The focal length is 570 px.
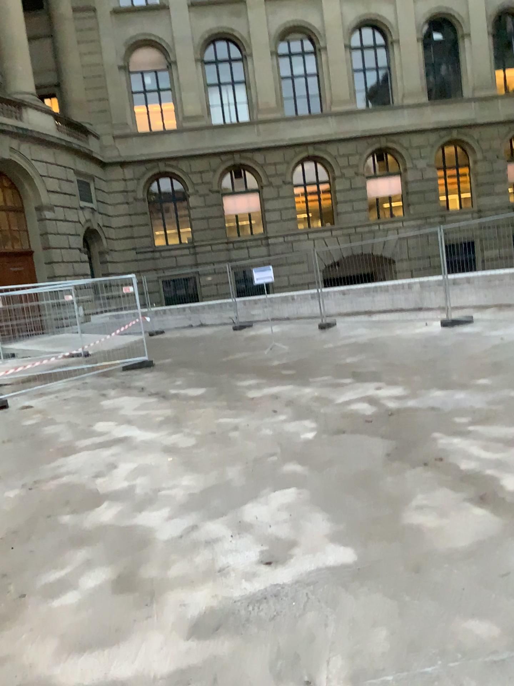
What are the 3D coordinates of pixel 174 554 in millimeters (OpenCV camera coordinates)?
(-452, 1211, 3141)

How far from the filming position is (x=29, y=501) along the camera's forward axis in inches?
173

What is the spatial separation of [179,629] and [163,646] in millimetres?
112

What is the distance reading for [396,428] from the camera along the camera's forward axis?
4.95 m

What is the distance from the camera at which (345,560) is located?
9.30 feet

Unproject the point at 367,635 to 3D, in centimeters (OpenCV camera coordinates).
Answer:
(43, 117, 222)

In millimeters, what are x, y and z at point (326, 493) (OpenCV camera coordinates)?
(469, 1043, 3764)

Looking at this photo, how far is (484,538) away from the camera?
2861 millimetres

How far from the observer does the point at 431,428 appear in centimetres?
478

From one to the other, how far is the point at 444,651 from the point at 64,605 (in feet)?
5.77

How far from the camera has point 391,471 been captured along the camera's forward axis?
157 inches

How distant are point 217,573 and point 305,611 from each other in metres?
0.58

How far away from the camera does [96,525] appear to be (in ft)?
12.2

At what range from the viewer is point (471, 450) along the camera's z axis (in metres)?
4.16

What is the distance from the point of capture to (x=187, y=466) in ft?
15.7
